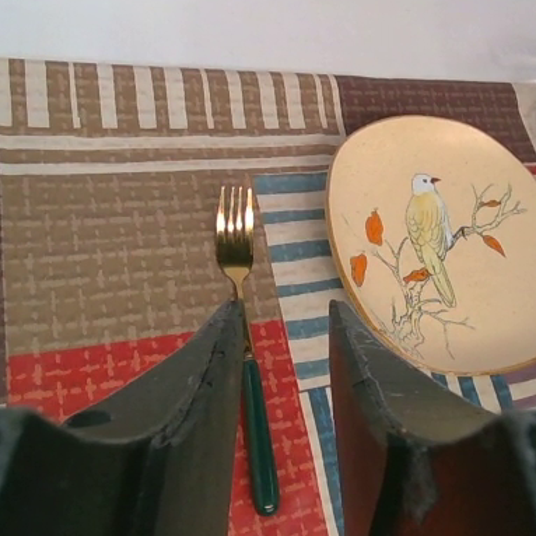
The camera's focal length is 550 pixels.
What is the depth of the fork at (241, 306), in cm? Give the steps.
Real size ~ 19.8 cm
Opposite edges: (231, 187), (260, 513)
Size in pixels = sqrt((260 - 231)**2 + (513 - 187)**2) = 327 px
Depth = focal length * real size / size in pixels = 550 * 19.8 / 327 = 33.3 cm
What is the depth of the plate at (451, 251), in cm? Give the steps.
Real size ~ 19.3 cm
Opposite edges: (403, 118), (495, 372)
Size in pixels = sqrt((495 - 403)**2 + (372 - 118)**2) = 270 px
Depth = focal length * real size / size in pixels = 550 * 19.3 / 270 = 39.3 cm
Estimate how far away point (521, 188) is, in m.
0.429
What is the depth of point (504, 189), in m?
0.429
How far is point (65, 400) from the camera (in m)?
0.284
